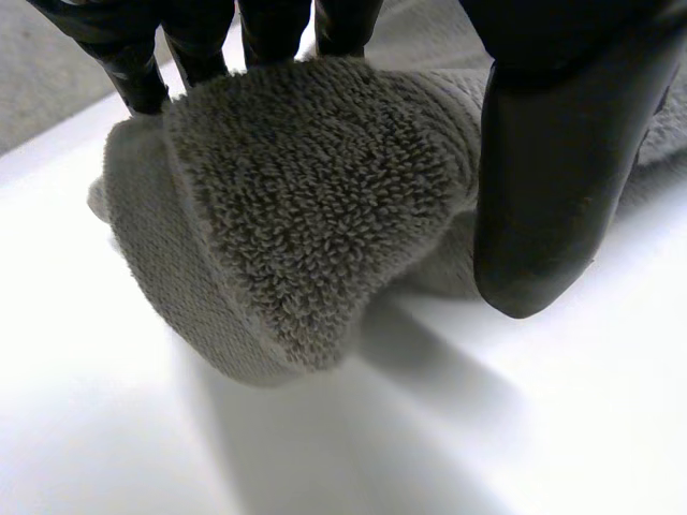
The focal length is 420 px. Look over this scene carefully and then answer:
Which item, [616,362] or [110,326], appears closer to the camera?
[616,362]

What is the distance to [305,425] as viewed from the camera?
18.6cm

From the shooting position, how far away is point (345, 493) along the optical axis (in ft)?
0.548

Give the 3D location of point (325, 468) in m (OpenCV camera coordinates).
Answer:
(-0.008, 0.086, 0.174)

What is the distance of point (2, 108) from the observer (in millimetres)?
532

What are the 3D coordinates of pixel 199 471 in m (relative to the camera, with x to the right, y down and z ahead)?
(-0.064, 0.093, 0.185)

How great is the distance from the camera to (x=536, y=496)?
0.504ft

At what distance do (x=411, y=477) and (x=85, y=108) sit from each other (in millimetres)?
644

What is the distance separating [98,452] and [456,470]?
0.165 meters

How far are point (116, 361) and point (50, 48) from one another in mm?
516

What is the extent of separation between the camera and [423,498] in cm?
16.0

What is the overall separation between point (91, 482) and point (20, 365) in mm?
97

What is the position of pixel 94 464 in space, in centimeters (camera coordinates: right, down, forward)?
(-11.7, 9.5, 19.6)

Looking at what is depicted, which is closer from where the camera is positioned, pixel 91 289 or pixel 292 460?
pixel 292 460

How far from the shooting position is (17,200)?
0.418m

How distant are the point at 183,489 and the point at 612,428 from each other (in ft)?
0.584

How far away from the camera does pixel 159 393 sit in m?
0.211

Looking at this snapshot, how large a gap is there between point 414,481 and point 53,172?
0.476 meters

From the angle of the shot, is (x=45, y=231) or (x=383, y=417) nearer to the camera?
(x=383, y=417)

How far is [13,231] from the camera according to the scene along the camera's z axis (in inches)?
14.44

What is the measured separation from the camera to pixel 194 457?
0.620 ft

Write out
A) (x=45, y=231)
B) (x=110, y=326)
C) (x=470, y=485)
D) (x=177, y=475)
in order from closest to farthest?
(x=470, y=485) → (x=177, y=475) → (x=110, y=326) → (x=45, y=231)

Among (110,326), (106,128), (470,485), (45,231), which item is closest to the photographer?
(470,485)
